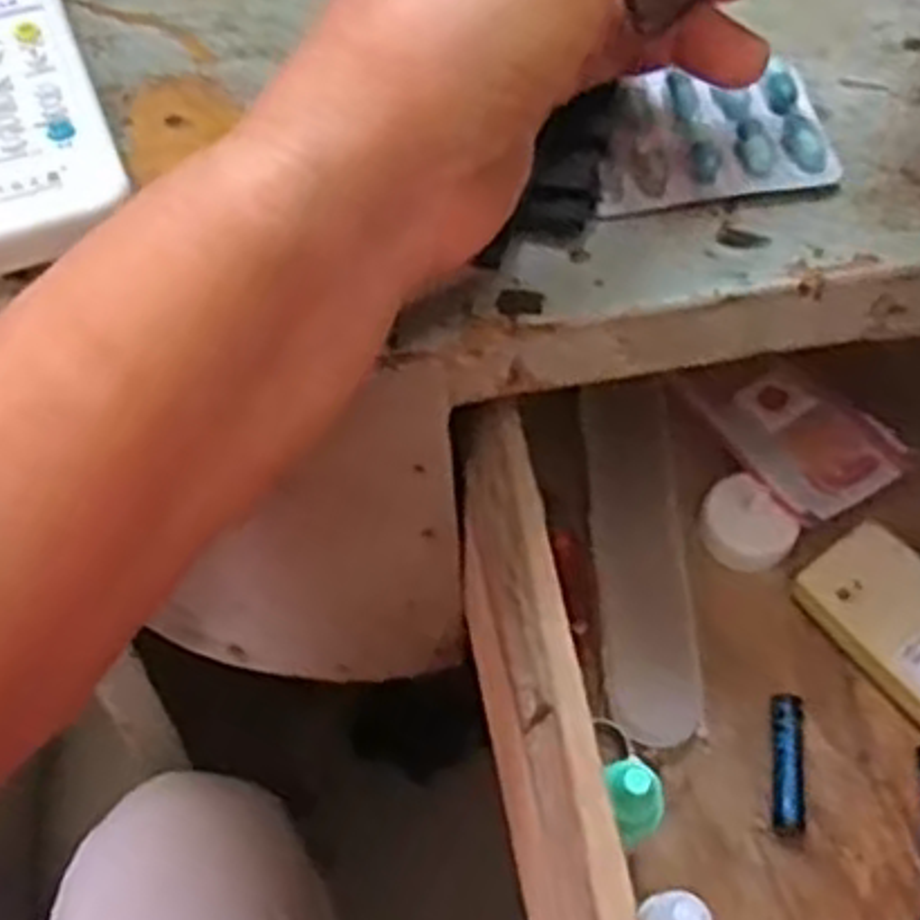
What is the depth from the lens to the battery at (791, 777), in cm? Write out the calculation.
Opposite edges: (787, 694), (789, 841)
Real size across the view ≈ 4.4 cm
Size in pixels = √((789 − 787)² + (841 − 694)²) = 147 px
Focal length ≈ 1260 px
Depth = focal length × real size ÷ size in pixels = 1260 × 4.4 ÷ 147 = 37.7 cm
